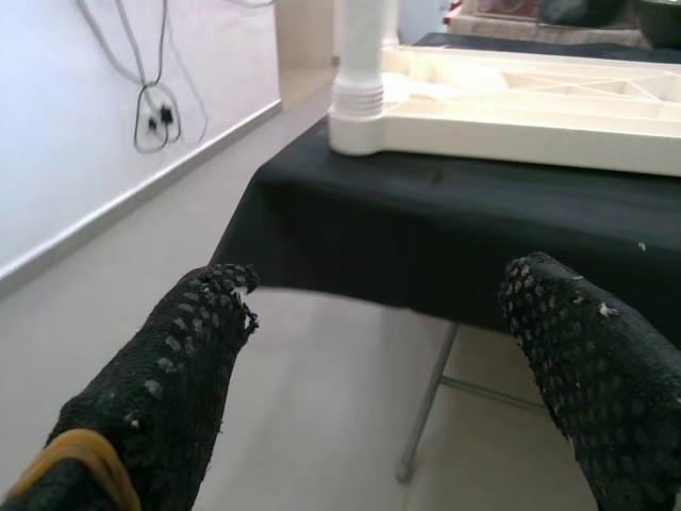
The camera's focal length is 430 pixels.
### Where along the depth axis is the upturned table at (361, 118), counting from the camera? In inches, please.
14.1 inches

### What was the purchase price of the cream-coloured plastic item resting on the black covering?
The photo does not show what the plastic item cost, so I cannot tell.

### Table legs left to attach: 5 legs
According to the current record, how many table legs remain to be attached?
The record states that 5 legs remain to be attached.

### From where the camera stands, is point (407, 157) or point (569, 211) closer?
point (569, 211)

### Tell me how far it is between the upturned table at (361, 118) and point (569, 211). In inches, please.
7.0 inches

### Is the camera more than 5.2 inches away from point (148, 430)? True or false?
false

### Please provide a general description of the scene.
The photo shows an indoor space with a pale floor and a white wall on which cables hang. A cream-coloured plastic item with an upright leg rests on a surface draped in black. Two dark-covered gripper fingers extend into view from the bottom of the photo.

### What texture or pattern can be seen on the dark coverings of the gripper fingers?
The coverings have a rough, worn surface with a pattern of small, raised spots.

